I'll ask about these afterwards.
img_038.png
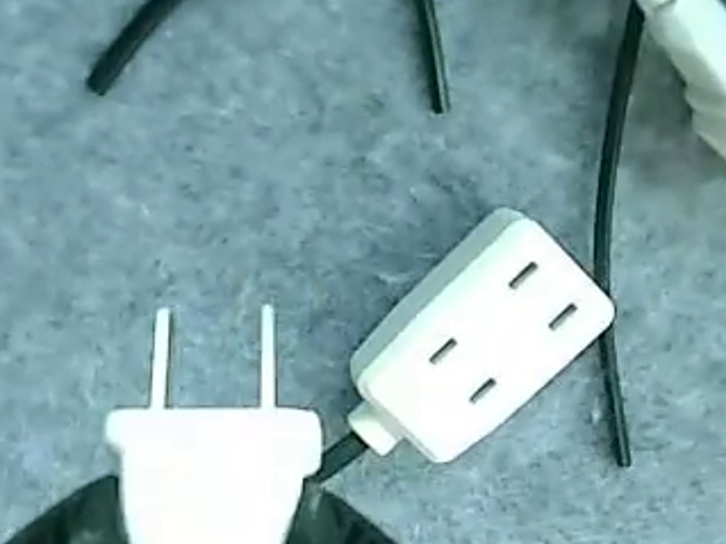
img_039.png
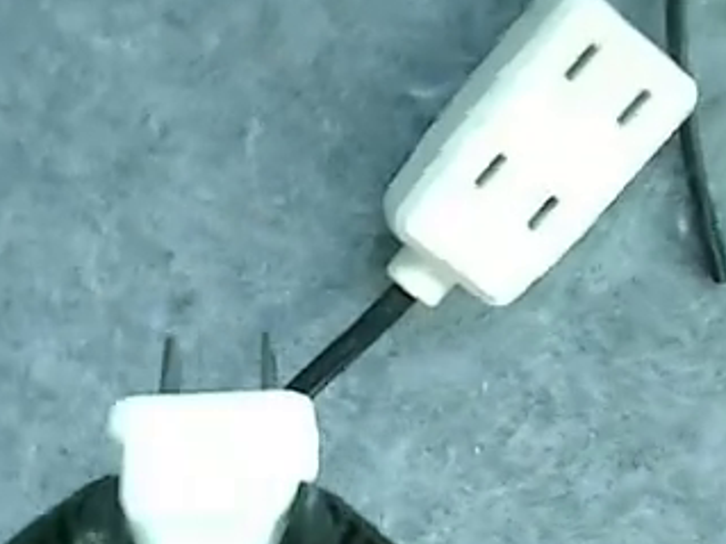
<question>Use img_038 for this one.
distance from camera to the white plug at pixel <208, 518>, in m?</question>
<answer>0.120</answer>
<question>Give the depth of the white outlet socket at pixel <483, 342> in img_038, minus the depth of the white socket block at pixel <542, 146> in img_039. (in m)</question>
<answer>0.032</answer>
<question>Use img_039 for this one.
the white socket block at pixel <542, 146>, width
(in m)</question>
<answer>0.031</answer>
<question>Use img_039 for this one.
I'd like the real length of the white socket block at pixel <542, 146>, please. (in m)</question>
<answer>0.055</answer>
